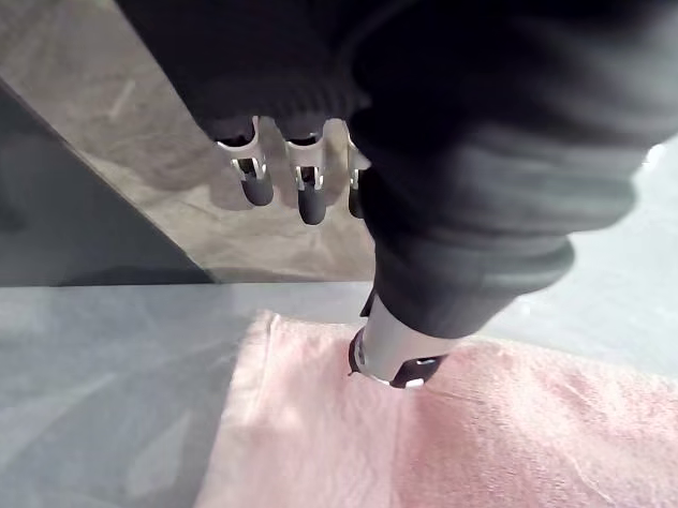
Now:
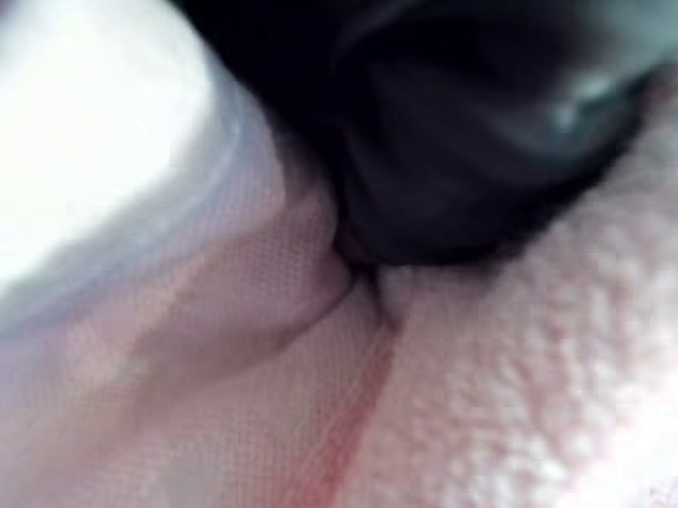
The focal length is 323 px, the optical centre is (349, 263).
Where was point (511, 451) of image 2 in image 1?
out of view
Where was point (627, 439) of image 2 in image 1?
out of view
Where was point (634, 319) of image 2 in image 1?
out of view
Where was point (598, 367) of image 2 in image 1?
out of view
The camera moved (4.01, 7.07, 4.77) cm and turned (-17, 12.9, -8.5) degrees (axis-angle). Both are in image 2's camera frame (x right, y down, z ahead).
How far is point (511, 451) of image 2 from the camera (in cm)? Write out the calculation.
In image 1: out of view, so can't triangulate
Estimated depth ≈ 6.2 cm
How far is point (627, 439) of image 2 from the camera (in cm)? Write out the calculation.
In image 1: out of view, so can't triangulate
Estimated depth ≈ 5.4 cm
